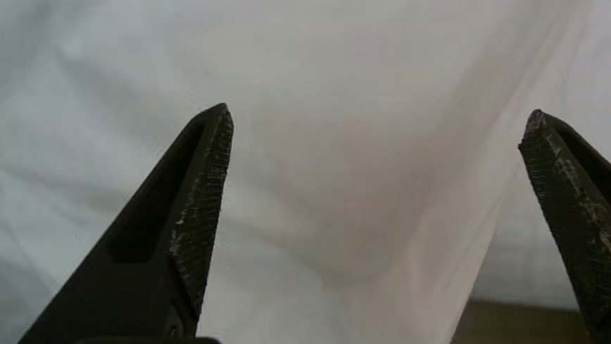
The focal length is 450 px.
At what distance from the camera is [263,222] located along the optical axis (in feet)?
0.793

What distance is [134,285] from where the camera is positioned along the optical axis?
0.242ft

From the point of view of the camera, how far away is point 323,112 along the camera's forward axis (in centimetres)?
24.1

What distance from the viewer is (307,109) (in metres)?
0.241

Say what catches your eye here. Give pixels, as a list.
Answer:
- duvet [344,183]

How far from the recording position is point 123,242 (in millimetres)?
86

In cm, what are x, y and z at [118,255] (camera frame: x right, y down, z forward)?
(-3.3, 1.5, 8.4)

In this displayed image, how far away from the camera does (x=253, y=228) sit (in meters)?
0.245

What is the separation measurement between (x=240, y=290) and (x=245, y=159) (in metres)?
0.071

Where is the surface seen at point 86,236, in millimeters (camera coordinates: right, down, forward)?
(-120, 35, 261)

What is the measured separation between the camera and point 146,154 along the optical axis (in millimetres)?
243

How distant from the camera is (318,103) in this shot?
0.791 ft
